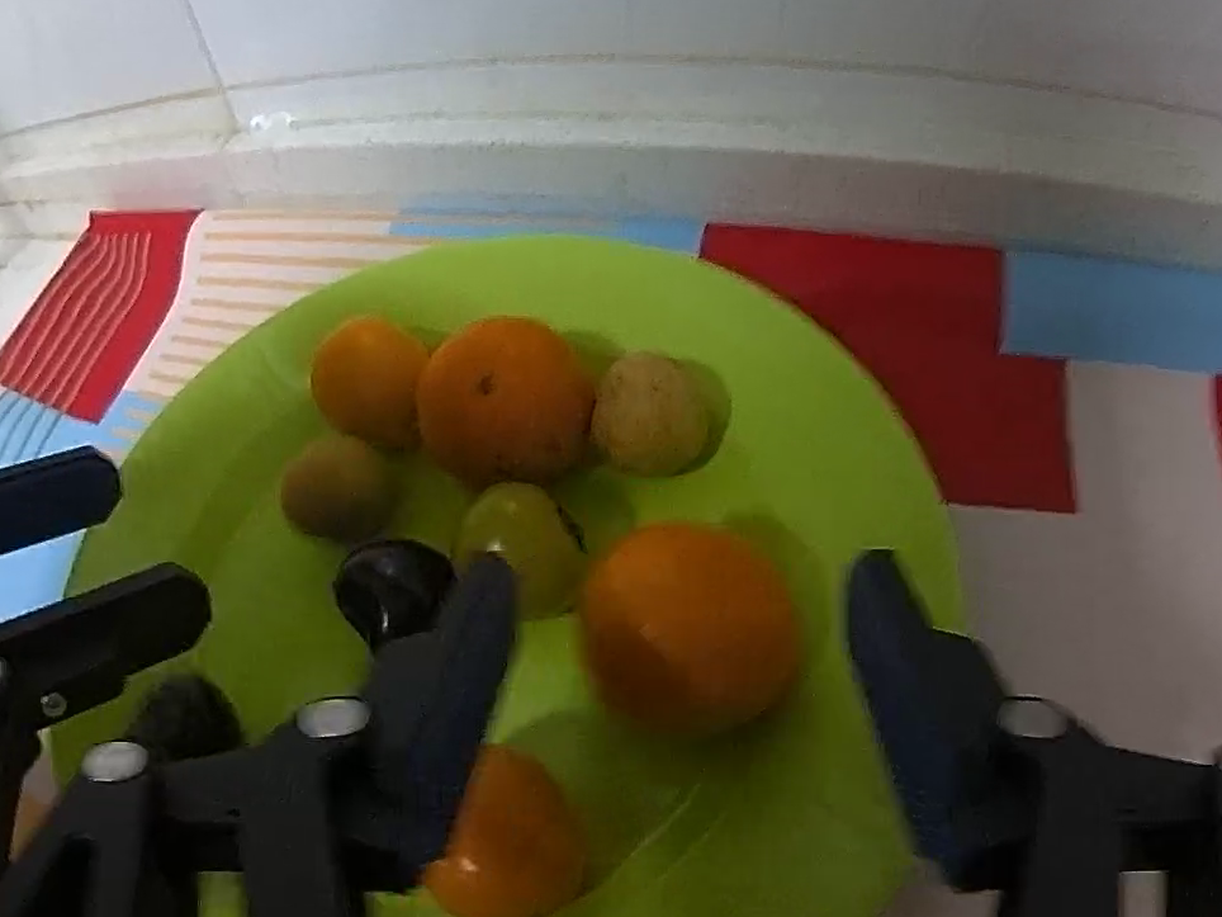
(1) To end up at the green plum, should the green plate at [743, 856] be nudged left or right?
Solution: left
(2) In terms of width, is the orange at [694, 638] larger than 2 cm?
Solution: Yes
(3) Compared to the green plate at [743, 856], is the orange at [694, 638] down or up on screen?
Solution: up
(4) where is the orange at [694, 638] relative to the green plum at [517, 524] in camera left/right, up/down, forward/back terms? [cm] Count right and down and forward as positive.
Solution: (+3.4, +1.4, -2.4)
